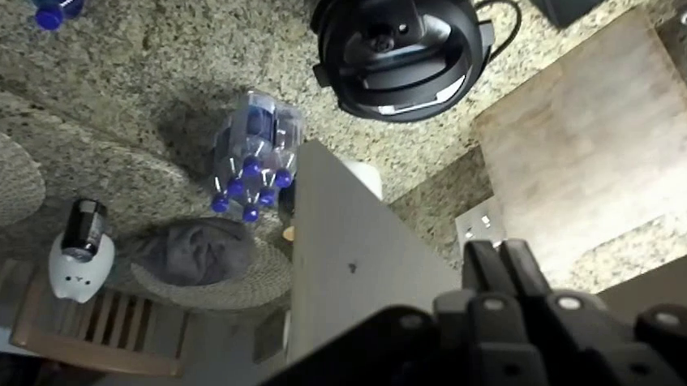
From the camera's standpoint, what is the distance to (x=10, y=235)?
131.4 cm

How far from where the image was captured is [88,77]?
3.661ft

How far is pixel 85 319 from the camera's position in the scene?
169.4 centimetres

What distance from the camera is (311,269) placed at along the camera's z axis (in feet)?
1.213

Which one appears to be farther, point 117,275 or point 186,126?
point 117,275

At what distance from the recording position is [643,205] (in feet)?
2.953

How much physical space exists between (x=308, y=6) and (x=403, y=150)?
1.274ft

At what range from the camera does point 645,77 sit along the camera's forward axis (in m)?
0.953

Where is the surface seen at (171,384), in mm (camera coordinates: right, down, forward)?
(-564, 634, 1985)

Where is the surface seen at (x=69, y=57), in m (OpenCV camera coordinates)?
(-0.466, -0.231, 1.080)

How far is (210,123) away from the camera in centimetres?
121.2

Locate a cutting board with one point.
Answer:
(603,129)

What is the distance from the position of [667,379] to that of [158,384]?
217.5 centimetres

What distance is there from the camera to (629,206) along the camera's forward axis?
91.6 centimetres

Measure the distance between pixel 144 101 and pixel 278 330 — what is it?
0.747 meters

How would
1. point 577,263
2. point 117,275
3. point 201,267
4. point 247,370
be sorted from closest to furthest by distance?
point 577,263 → point 201,267 → point 117,275 → point 247,370

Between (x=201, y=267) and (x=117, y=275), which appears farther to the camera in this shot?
(x=117, y=275)

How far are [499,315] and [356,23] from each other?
2.244 feet
